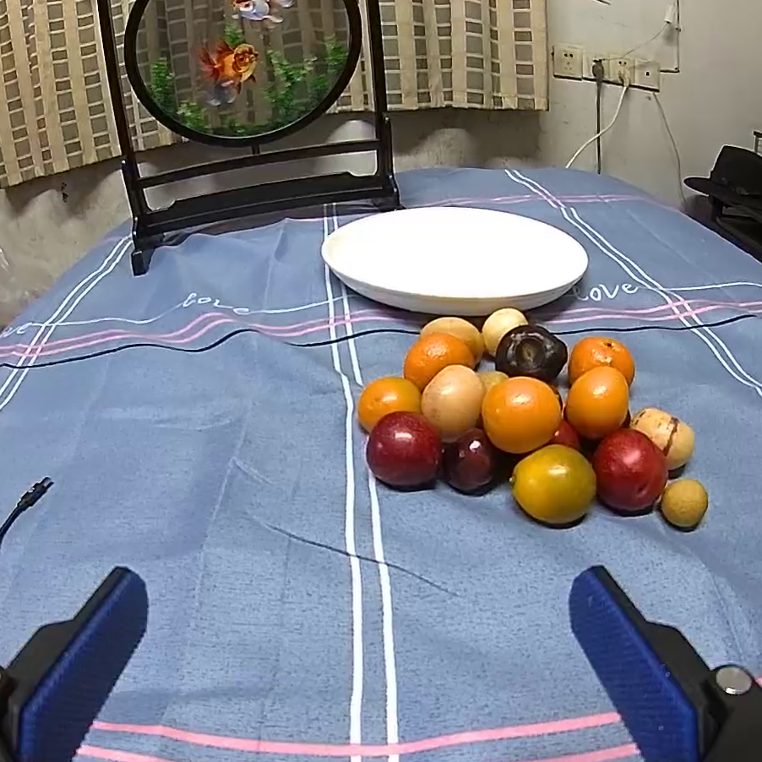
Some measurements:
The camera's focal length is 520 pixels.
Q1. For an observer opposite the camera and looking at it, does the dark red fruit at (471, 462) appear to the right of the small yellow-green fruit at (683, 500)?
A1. Yes.

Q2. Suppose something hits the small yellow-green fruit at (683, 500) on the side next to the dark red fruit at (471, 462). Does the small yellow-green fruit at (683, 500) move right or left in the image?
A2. Right.

